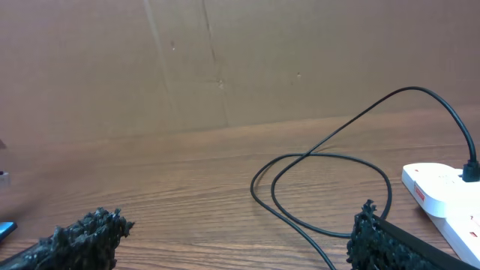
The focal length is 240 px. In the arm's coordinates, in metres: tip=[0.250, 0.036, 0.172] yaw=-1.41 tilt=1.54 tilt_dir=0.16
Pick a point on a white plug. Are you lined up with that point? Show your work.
White plug: at (447, 196)
Going straight down, the gripper lands: below the image
Gap right in the image ≈ 0.198 m
Gap up in the image ≈ 0.128 m
Image right, in the arm's axes = (cos(yaw), sin(yaw)) = (cos(-1.41), sin(-1.41)) = (0.160, -0.987)
Image up, in the arm's axes = (-sin(yaw), cos(yaw)) = (0.987, 0.160)
Move = gap right * image right + gap up * image up = 0.198 * (0.160, -0.987) + 0.128 * (0.987, 0.160) = (0.158, -0.175) m
Goal = tip + move = (0.250, 0.036) + (0.158, -0.175) = (0.408, -0.139) m
Length of the move = sqrt(0.158^2 + (-0.175)^2) = 0.236 m
Lined up (within 0.02 m)? 0.236 >= 0.02, so no
